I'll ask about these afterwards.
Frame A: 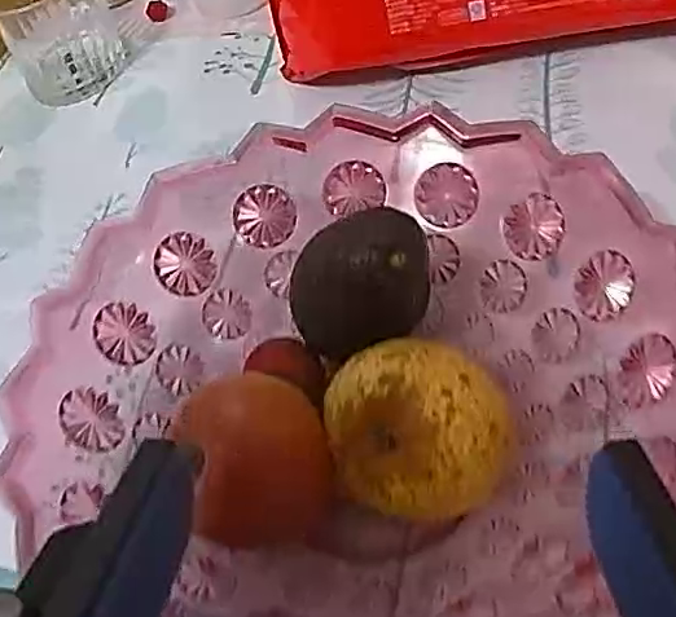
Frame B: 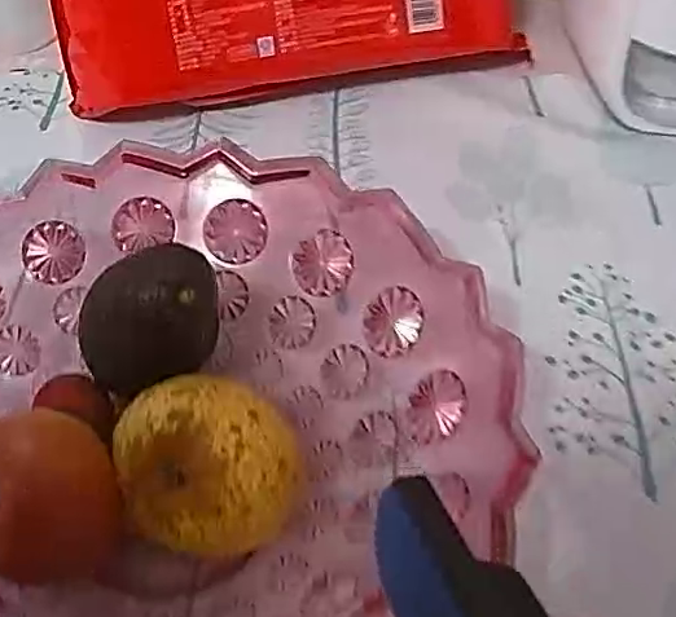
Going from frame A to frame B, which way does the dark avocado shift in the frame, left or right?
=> left
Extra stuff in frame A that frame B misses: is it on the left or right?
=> left
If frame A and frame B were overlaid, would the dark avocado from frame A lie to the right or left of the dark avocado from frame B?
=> right
